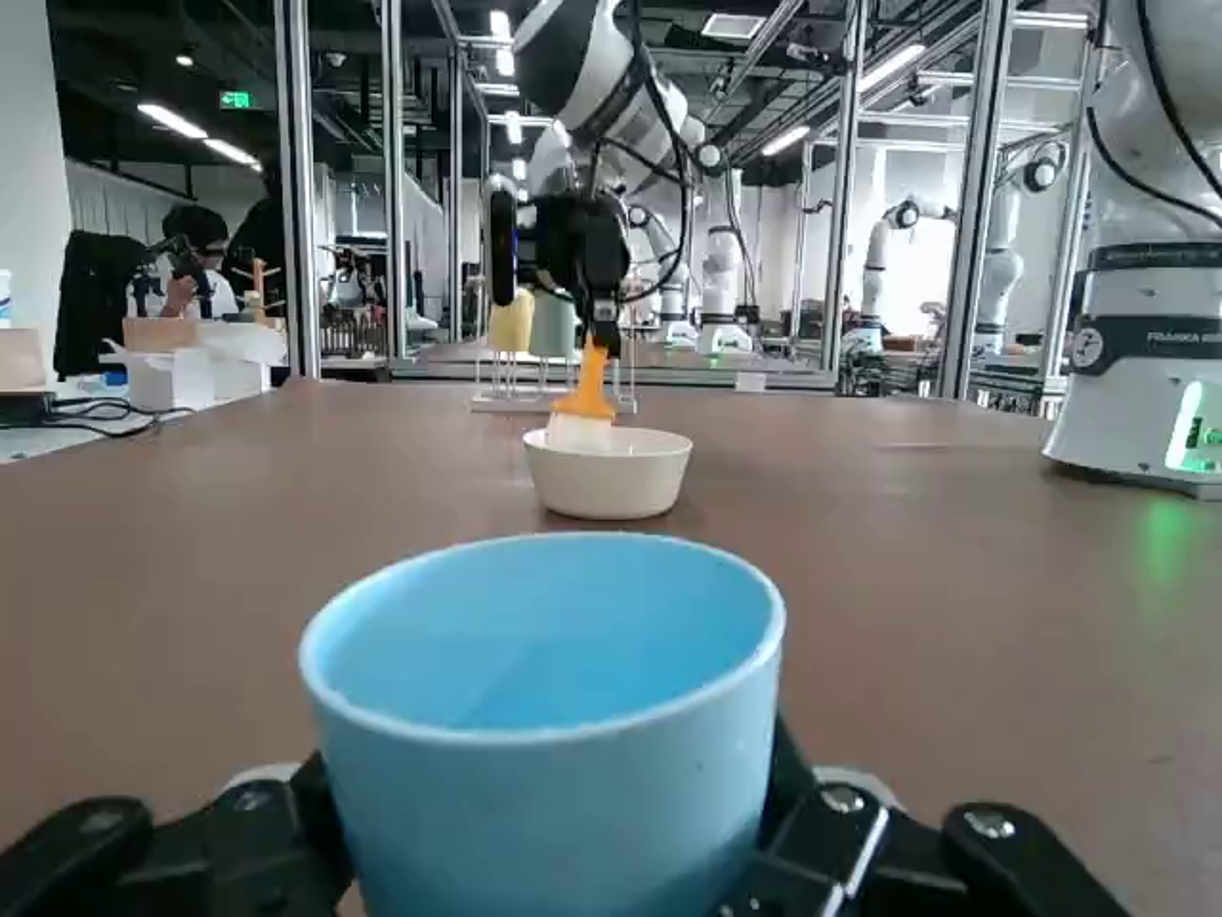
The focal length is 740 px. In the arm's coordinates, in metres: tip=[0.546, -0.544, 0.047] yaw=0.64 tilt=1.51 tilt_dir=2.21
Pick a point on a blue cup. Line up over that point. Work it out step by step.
Blue cup: at (545, 707)
Going straight down, the gripper lands at: (575, 709)
Error right in the image ≈ -0.006 m
Error up in the image ≈ -0.009 m
Image right, in the arm's axes = (cos(yaw), sin(yaw)) = (cos(0.64), sin(0.64)) = (0.802, 0.597)
Image up, in the arm's axes = (-sin(yaw), cos(yaw)) = (-0.597, 0.802)
Move = error right * image right + error up * image up = -0.006 * (0.802, 0.597) + (-0.009) * (-0.597, 0.802) = (0.001, -0.011) m
Goal = tip + move = (0.546, -0.544) + (0.001, -0.011) = (0.547, -0.555) m
Length of the move = sqrt(0.001^2 + (-0.011)^2) = 0.011 m
Lined up before moving (within 0.02 m)? 0.011 < 0.02, so yes
